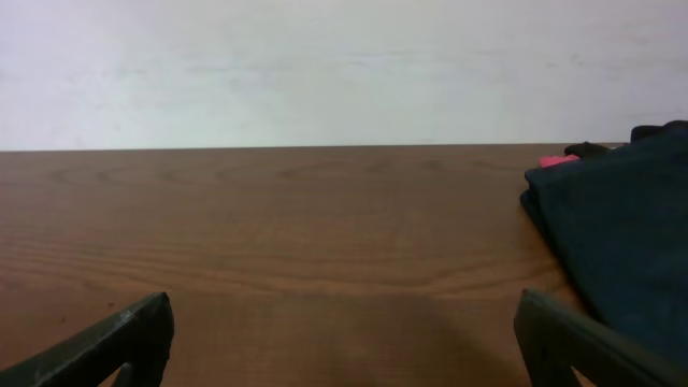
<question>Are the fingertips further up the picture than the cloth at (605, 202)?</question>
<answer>No</answer>
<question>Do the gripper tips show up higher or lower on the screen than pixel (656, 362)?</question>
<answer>Higher</answer>
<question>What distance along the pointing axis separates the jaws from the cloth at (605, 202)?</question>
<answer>About 238 mm</answer>
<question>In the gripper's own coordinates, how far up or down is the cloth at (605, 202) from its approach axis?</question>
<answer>81 mm down</answer>
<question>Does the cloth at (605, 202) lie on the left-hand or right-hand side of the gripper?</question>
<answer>Right</answer>
